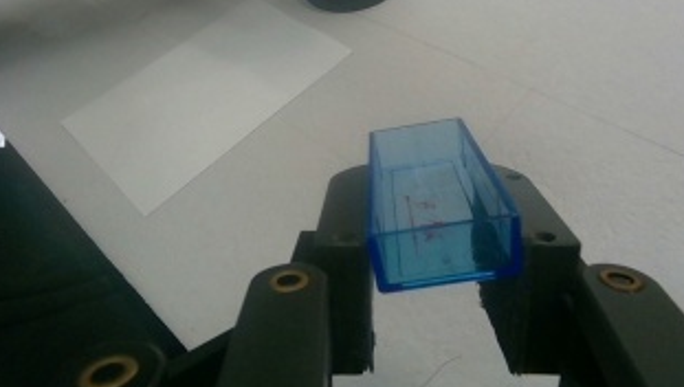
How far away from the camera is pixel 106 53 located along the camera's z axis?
332 millimetres

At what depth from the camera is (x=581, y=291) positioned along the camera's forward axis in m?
0.069

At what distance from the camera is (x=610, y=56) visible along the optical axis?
0.793ft

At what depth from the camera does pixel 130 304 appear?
22.6cm

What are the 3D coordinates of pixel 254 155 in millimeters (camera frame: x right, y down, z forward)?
(-45, -20, 254)

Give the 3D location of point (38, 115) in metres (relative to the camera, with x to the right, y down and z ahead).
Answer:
(-0.186, -0.049, 0.308)

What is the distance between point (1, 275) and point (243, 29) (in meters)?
0.192

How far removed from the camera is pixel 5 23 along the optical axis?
37.8cm

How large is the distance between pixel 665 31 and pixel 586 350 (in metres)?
0.253

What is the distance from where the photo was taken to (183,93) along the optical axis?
0.293m

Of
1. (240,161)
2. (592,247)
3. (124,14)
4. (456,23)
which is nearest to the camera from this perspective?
(592,247)

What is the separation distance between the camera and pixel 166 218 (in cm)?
24.2

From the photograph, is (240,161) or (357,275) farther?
(240,161)

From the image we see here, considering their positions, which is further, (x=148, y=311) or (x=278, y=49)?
(x=278, y=49)

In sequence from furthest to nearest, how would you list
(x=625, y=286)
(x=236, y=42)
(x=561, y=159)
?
(x=236, y=42) → (x=561, y=159) → (x=625, y=286)

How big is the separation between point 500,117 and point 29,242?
0.247m

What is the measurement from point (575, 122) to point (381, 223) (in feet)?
0.597

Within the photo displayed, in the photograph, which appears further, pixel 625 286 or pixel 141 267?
pixel 141 267

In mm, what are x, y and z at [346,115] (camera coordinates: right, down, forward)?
(3, -42, 256)

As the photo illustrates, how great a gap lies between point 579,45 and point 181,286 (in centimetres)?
23.9

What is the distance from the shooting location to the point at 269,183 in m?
0.241

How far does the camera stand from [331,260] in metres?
0.077

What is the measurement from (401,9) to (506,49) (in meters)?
0.076
